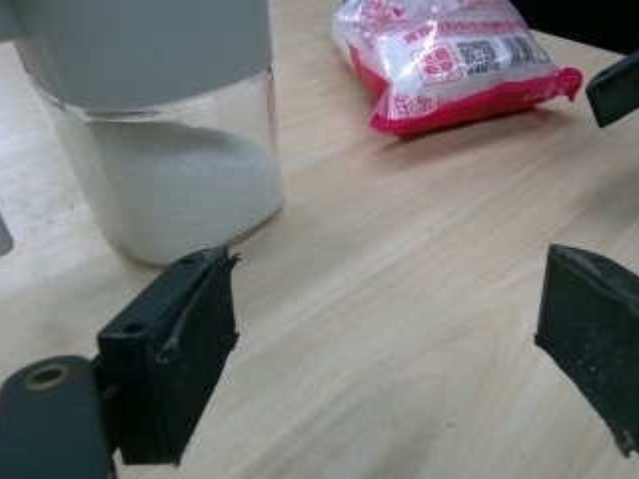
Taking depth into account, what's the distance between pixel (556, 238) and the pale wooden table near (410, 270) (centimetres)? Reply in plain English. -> Straight-line distance, pixel (556, 238) to the pale wooden table near (410, 270): 7.3 cm.
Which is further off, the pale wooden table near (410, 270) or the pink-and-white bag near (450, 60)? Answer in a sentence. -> Measured from the camera, the farther of the pale wooden table near (410, 270) and the pink-and-white bag near (450, 60) is the pink-and-white bag.
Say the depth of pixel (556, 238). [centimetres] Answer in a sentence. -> The distance from the camera to pixel (556, 238) is 18.8 cm.
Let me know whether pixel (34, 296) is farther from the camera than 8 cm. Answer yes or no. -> yes
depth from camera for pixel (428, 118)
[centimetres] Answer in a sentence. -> The camera is separated from pixel (428, 118) by 23.6 cm.
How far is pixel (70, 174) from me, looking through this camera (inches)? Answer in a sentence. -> Pixel (70, 174) appears at a camera distance of 9.0 in.
